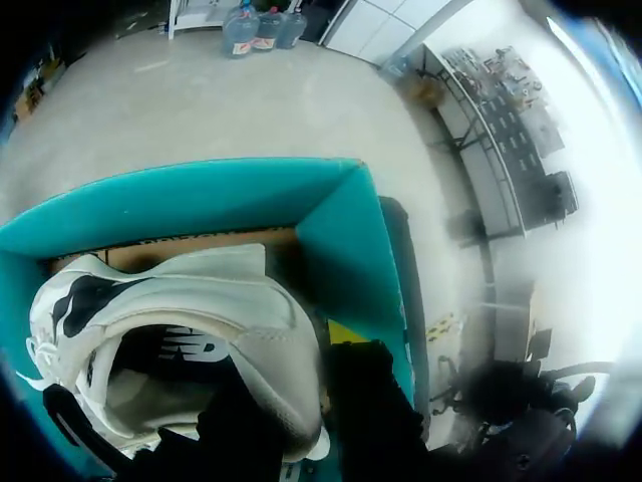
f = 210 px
Q: Verify: the spot at pixel 431,283 has smaller depth from the camera than the spot at pixel 313,287. Return a boolean.
A: False
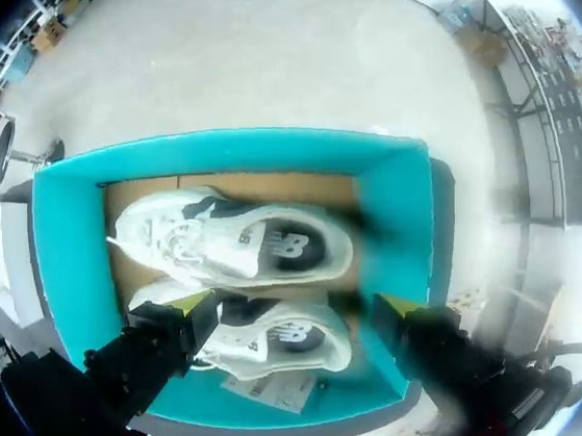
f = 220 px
Q: Verify: the spot at pixel 244,374 has smaller depth from the camera than the spot at pixel 356,259. Return a boolean.
A: True
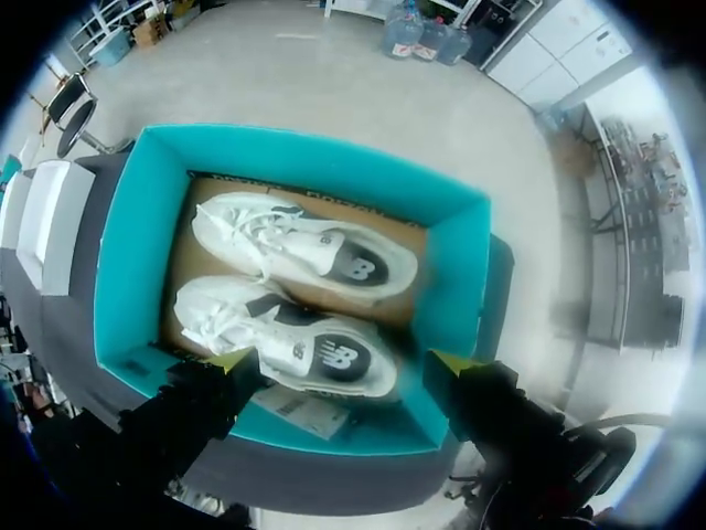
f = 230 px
Q: Verify: the spot at pixel 173,282 has smaller depth from the camera than the spot at pixel 309,236. Return a boolean.
A: False
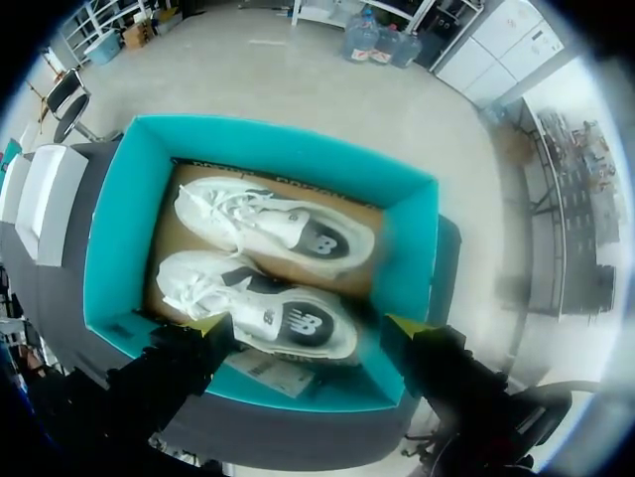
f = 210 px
Q: Verify: the spot at pixel 210,77 has smaller depth from the camera than the spot at pixel 210,211. Return a boolean.
A: False
